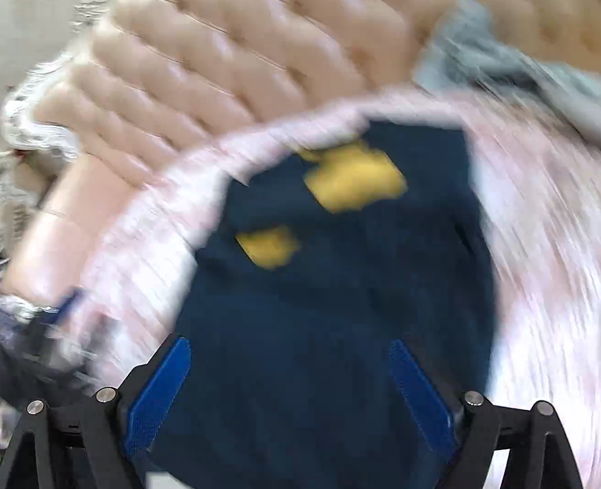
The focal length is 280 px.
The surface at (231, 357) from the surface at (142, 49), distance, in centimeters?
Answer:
60.5 cm
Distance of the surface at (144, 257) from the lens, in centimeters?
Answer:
36.8 cm
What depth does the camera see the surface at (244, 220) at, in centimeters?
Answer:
29.9 cm
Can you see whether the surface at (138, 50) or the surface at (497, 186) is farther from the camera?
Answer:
The surface at (138, 50)
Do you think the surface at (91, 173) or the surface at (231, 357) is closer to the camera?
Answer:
The surface at (231, 357)
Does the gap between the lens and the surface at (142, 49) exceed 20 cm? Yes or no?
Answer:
Yes
